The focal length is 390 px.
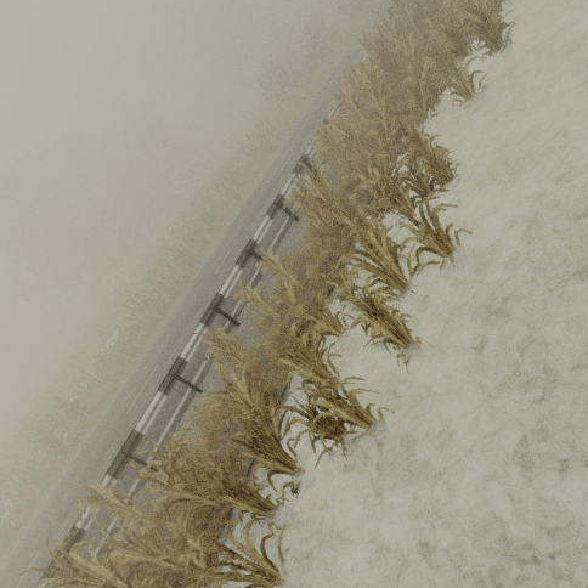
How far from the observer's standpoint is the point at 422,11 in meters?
13.7

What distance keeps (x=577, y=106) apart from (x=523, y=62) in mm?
3367

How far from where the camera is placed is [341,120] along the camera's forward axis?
10.9 meters

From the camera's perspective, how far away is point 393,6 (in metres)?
14.4

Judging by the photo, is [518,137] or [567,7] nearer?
[518,137]

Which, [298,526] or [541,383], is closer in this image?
[541,383]

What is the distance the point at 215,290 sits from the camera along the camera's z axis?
13405 millimetres

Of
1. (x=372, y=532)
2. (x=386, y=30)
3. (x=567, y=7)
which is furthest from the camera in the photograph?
(x=386, y=30)

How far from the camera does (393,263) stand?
6.42 m

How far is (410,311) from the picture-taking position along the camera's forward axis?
706cm

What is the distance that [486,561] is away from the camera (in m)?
3.94

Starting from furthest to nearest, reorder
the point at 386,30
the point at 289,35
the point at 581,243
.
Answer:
the point at 289,35, the point at 386,30, the point at 581,243

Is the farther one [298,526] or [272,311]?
[272,311]

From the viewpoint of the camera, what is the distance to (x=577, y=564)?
11.4ft

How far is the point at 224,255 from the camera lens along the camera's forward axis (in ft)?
51.7

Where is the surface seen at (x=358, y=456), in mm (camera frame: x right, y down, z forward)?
(947, 2425, 5868)

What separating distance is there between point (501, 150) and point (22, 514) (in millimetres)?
19265

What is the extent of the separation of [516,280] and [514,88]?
19.6 feet
